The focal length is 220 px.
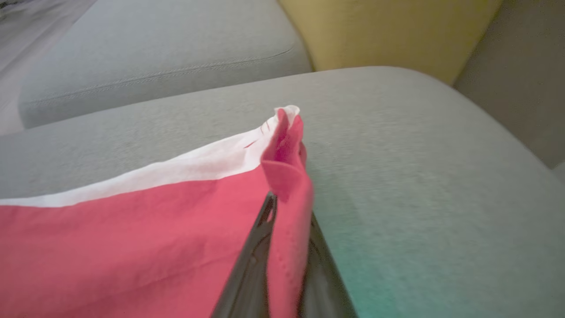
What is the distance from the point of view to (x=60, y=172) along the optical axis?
0.177 metres

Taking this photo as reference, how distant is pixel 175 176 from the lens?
5.99 inches

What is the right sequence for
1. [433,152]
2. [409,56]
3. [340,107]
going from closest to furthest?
[433,152] → [340,107] → [409,56]

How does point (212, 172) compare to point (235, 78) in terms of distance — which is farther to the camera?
point (235, 78)

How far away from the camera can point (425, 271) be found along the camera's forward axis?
12.5 cm

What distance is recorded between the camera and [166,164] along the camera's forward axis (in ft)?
0.519

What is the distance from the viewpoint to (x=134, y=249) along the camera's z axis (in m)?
0.123

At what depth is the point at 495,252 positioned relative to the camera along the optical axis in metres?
0.131

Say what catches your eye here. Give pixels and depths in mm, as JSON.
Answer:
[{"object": "shorts", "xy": [132, 238], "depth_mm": 130}]

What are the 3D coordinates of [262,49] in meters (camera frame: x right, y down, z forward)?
(-0.036, -0.226, 0.382)

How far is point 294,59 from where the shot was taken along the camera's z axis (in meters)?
0.403

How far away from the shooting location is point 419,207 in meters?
0.150

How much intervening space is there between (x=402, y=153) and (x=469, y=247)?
0.082 meters

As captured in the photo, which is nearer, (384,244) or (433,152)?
(384,244)

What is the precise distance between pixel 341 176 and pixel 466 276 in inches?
3.79

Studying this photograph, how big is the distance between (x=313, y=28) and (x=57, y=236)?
0.466m

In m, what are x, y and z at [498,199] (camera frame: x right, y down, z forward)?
(0.159, 0.017, 0.155)

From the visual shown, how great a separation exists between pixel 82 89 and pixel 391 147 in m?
0.471
